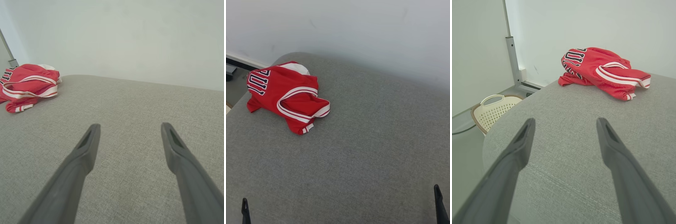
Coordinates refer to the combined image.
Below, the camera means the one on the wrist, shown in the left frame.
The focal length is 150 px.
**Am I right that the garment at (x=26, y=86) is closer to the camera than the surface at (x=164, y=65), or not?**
yep

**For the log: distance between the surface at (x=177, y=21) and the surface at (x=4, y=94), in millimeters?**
~536mm

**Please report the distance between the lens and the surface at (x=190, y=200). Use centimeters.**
~5.8cm

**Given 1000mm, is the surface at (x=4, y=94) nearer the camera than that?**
yep

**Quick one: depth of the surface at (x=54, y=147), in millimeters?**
~257mm

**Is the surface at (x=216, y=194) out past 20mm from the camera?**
yep

